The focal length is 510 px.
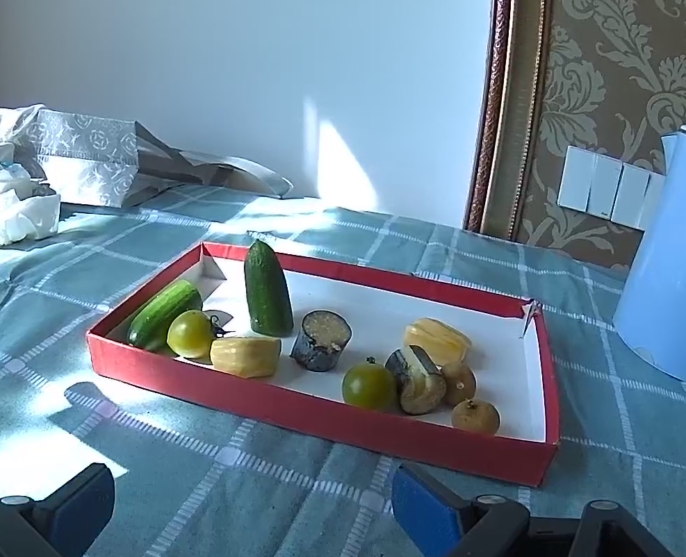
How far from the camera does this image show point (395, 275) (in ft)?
1.510

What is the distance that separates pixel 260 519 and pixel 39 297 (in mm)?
312

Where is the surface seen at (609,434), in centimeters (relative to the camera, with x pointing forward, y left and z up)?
(34.6, -20.7, -10.9)

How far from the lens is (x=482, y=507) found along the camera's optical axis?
9.2cm

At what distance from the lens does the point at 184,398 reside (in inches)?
12.70

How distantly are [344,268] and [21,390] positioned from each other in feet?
0.945

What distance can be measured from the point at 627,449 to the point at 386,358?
202 millimetres

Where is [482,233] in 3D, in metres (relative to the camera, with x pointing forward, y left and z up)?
(0.753, -0.206, 0.069)

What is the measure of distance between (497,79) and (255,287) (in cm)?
48.8

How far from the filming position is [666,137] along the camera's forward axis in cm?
45.5

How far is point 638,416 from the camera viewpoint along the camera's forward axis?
14.63 inches

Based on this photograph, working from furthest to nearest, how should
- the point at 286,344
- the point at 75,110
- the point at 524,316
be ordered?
the point at 75,110, the point at 524,316, the point at 286,344

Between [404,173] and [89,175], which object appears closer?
[89,175]

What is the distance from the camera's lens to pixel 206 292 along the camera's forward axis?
461 millimetres

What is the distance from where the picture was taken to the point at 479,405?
312 millimetres

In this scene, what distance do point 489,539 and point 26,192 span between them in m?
0.713

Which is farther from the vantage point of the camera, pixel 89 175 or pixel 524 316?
pixel 89 175

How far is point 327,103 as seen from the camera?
837 millimetres

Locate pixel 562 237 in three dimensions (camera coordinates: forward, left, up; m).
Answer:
(0.734, -0.331, 0.068)

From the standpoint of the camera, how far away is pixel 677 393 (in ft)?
1.343

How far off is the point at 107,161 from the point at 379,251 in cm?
37.1

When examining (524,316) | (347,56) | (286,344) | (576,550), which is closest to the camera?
(576,550)
